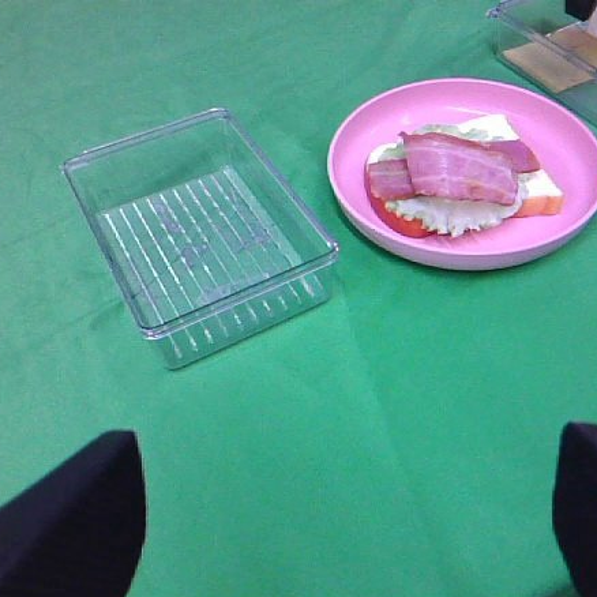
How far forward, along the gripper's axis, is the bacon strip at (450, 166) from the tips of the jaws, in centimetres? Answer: 36.9 centimetres
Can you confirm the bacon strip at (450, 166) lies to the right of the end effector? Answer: Yes
